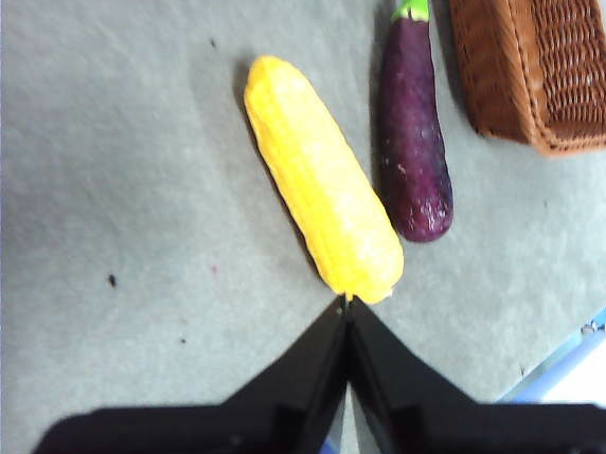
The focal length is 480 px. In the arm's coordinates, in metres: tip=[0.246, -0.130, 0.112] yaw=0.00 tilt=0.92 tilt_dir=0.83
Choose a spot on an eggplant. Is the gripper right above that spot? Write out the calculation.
Eggplant: pixel (413, 130)
Spot straight below the gripper: (192, 325)
Gap right in the image ~ 0.115 m
Gap up in the image ~ 0.114 m
Image right, in the arm's axes = (cos(yaw), sin(yaw)) = (cos(0.00), sin(0.00)) = (1.000, 0.000)
Image up, in the arm's axes = (-sin(yaw), cos(yaw)) = (0.000, 1.000)
Move = gap right * image right + gap up * image up = 0.115 * (1.000, 0.000) + 0.114 * (0.000, 1.000) = (0.115, 0.114) m
Target = tip + move = (0.246, -0.130) + (0.115, 0.114) = (0.361, -0.016) m
Distance to move = sqrt(0.115**2 + 0.114**2) = 0.162 m
Lined up (within 0.02 m)? 0.162 >= 0.02, so no
